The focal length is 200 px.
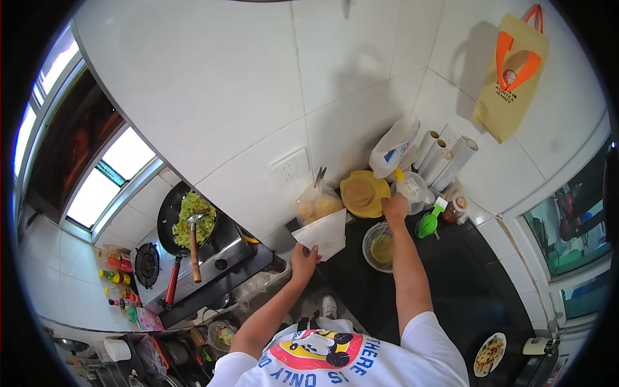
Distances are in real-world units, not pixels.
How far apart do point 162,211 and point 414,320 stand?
37.53 inches

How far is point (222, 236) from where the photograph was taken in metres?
0.722

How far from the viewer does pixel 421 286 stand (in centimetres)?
33.6

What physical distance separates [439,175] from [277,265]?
0.999 meters

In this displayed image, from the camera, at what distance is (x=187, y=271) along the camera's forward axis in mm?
680

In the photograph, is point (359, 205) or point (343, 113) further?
point (359, 205)

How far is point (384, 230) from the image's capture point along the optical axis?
0.607 metres

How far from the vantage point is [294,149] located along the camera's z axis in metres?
0.408

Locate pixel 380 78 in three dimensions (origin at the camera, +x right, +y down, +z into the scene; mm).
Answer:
(149, -274, 384)

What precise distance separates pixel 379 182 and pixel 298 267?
0.365 meters

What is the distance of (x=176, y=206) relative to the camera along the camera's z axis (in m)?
0.690

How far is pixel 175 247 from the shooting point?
642 millimetres

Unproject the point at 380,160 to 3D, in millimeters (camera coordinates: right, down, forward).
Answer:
(175, -99, 519)

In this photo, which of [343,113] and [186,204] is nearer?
[343,113]

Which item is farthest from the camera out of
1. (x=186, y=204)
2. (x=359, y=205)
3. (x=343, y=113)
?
(x=186, y=204)

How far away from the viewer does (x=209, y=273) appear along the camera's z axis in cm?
70.3

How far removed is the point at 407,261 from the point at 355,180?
0.993 ft

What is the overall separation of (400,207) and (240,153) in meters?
0.421

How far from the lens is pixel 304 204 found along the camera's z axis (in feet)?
1.889

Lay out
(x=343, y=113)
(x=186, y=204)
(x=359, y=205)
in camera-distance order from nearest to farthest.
(x=343, y=113)
(x=359, y=205)
(x=186, y=204)

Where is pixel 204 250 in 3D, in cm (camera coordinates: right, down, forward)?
(-48.2, 23.1, 73.3)

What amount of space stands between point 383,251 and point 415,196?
222mm
